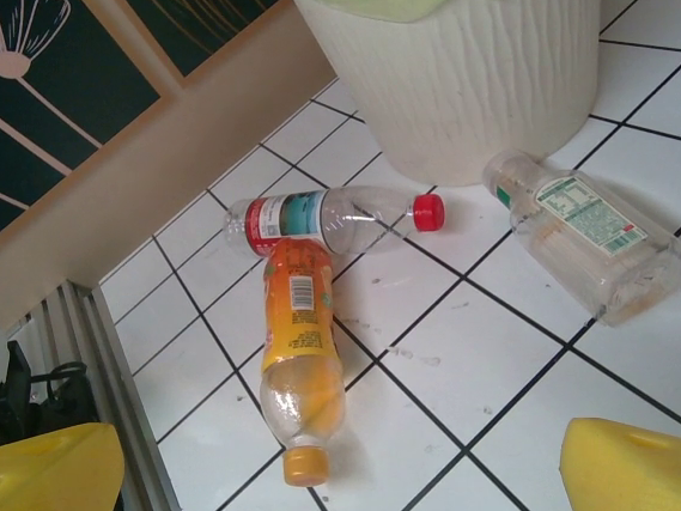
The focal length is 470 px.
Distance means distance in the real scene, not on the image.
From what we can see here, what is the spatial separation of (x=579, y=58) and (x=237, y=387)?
0.401 meters

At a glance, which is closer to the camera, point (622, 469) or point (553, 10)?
point (622, 469)

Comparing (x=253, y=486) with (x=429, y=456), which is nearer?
(x=429, y=456)

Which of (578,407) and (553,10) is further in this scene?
(553,10)

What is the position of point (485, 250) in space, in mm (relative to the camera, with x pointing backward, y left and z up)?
(-400, -122, 4)

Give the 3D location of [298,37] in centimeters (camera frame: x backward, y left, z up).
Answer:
(-72.9, 6.4, 33.2)

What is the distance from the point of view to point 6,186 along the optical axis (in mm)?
598

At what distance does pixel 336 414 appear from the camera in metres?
0.346

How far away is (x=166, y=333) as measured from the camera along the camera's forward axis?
51.4cm

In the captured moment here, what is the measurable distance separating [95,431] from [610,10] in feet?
2.070

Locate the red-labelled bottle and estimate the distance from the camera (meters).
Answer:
(324,219), 0.428 meters

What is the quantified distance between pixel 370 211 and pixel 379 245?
4.9 centimetres

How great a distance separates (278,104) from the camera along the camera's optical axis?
752 mm

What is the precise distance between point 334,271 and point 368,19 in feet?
0.722

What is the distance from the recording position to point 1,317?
0.661m

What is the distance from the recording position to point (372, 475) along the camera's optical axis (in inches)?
12.69

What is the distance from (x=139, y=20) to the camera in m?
0.607

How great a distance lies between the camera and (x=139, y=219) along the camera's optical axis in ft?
2.331
